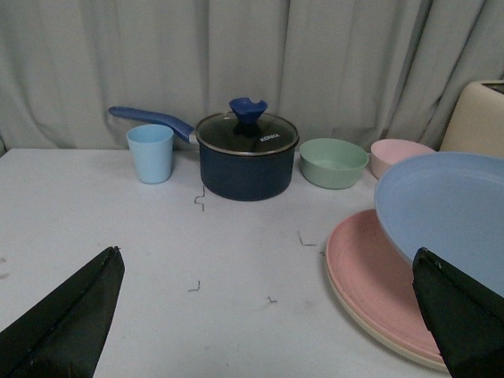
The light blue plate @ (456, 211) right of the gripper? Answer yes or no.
Yes.
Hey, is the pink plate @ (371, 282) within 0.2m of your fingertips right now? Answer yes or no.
No.
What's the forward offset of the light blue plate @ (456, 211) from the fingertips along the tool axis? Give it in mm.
246mm.
